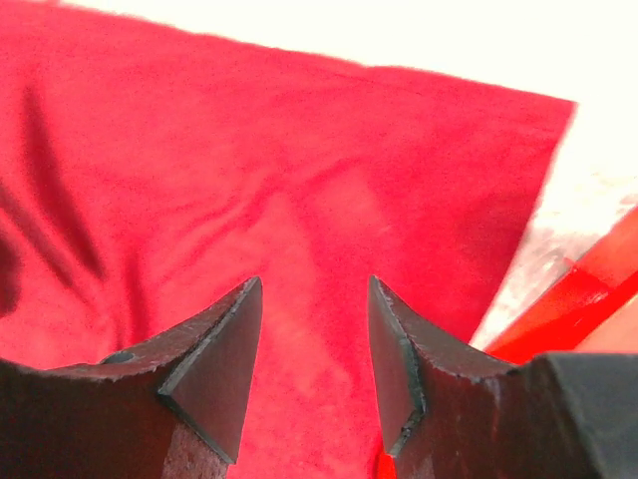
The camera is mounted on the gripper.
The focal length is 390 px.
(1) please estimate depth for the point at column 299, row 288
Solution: I'd say 27.9 cm.
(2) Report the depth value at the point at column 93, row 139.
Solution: Somewhere near 26.0 cm.
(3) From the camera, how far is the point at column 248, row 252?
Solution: Approximately 27.4 cm.
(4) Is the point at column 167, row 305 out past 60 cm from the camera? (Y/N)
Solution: N
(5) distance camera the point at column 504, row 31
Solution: Its depth is about 22.4 cm.
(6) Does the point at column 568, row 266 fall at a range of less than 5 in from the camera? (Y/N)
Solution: N
